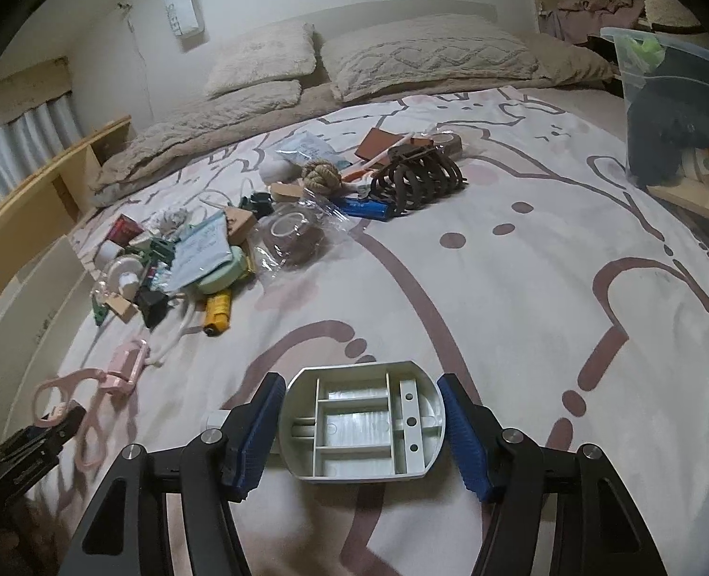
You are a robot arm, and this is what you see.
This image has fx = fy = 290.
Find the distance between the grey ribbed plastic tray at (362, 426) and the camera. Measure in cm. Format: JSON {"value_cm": 10.2}
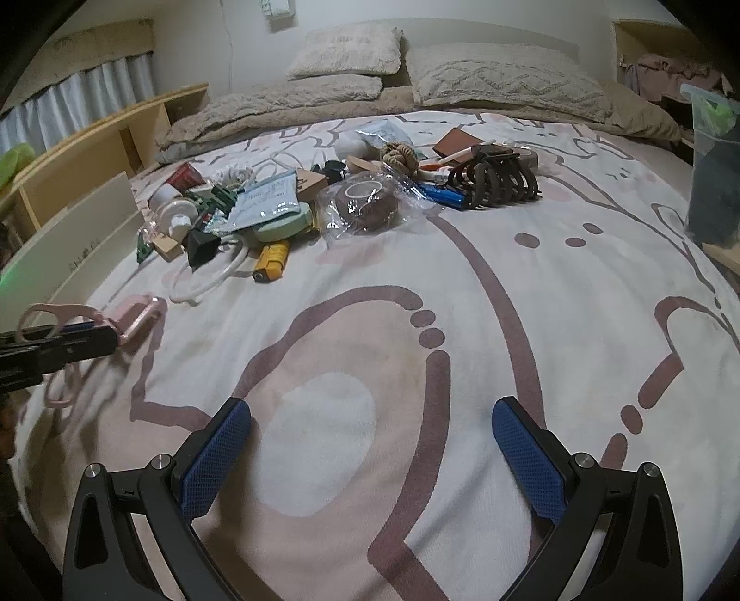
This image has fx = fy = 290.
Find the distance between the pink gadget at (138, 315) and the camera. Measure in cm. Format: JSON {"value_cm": 15.7}
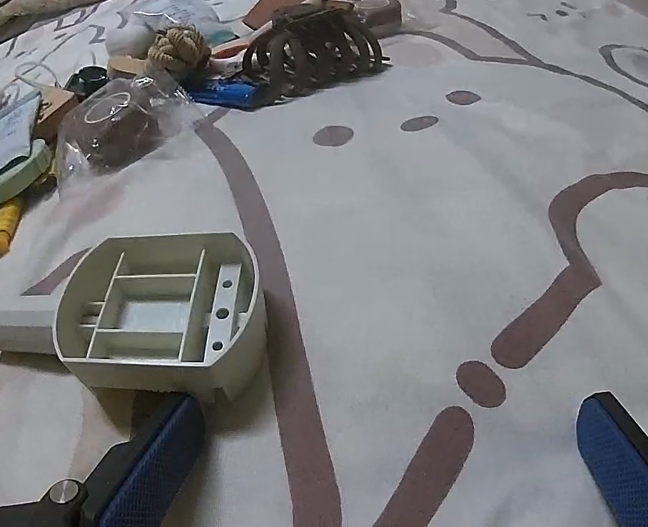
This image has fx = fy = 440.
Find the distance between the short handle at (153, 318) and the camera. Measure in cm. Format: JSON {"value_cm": 12.1}
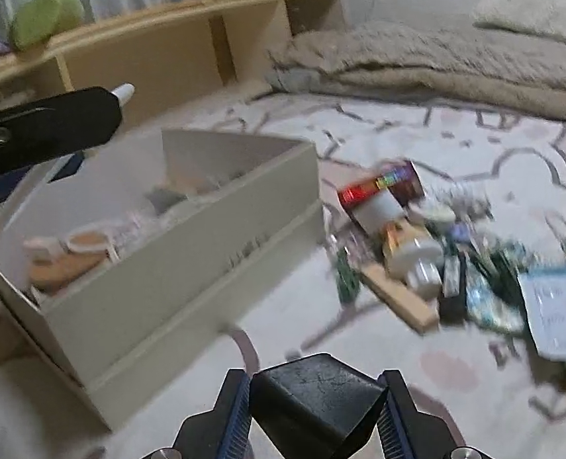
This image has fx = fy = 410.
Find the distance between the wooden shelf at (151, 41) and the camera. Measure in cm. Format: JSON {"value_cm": 105.2}
